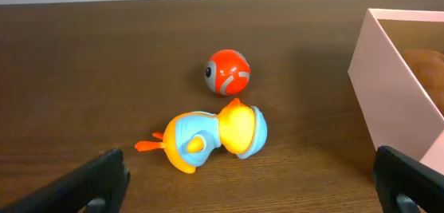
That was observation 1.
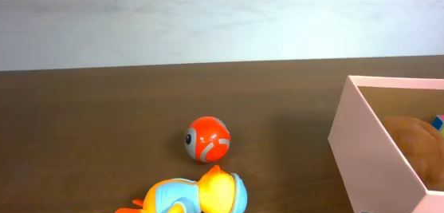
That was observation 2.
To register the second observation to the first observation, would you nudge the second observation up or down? Up.
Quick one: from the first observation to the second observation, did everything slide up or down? Down.
